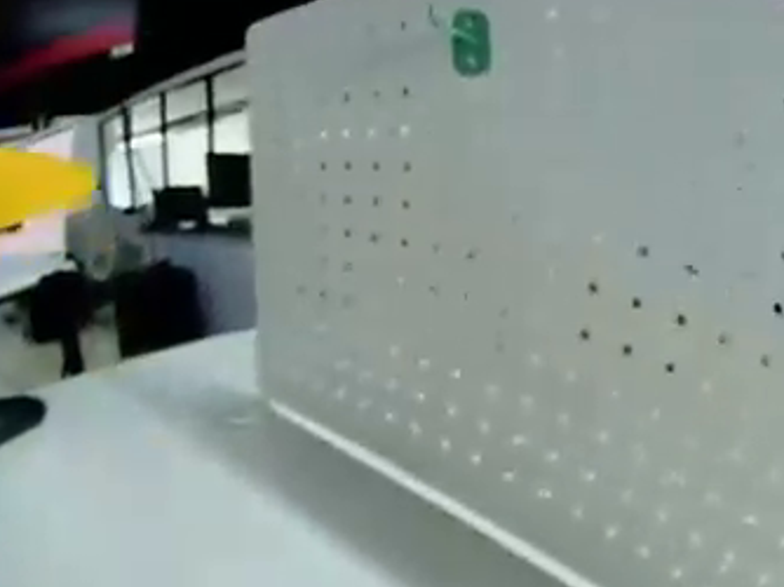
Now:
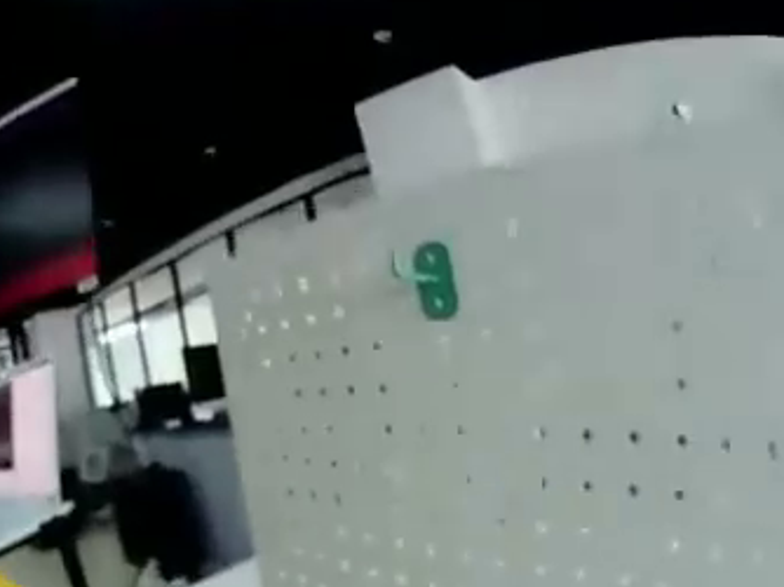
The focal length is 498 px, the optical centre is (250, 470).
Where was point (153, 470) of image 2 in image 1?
[161, 267]
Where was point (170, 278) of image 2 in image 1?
[204, 91]
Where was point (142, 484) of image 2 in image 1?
[147, 281]
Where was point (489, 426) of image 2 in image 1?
[505, 170]
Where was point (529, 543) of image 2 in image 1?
[533, 290]
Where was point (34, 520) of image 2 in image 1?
[35, 273]
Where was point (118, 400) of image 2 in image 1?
[133, 204]
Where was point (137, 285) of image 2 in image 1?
[168, 96]
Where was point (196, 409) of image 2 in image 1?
[212, 213]
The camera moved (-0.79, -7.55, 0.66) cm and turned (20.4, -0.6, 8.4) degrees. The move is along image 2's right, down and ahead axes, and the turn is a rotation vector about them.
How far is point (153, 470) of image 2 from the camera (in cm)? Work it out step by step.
In image 1: (161, 267)
Lens distortion: too large to triangulate
Estimated depth ≈ 276.6 cm
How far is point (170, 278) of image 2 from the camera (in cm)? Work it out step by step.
In image 1: (204, 91)
Lens distortion: too large to triangulate
Estimated depth ≈ 492.2 cm
